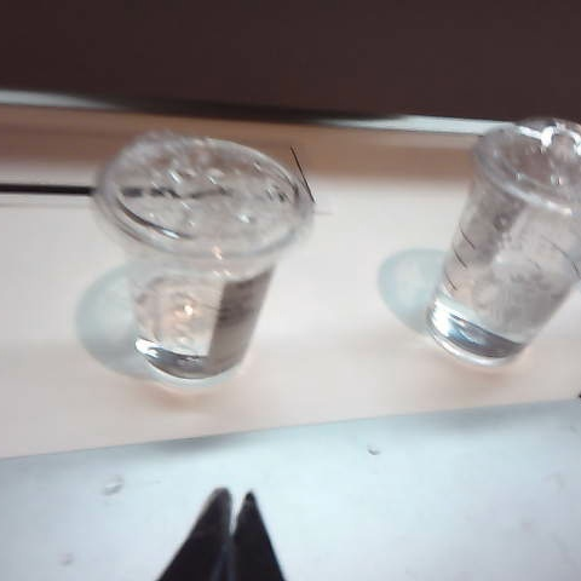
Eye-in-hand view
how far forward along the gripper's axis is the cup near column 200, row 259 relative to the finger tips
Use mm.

~135 mm.

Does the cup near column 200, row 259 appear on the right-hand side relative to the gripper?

Nope.

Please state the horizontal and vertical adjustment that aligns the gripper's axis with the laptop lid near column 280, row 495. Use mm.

Right by 4 mm; down by 109 mm.

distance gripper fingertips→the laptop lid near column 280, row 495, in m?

~0.146 m.

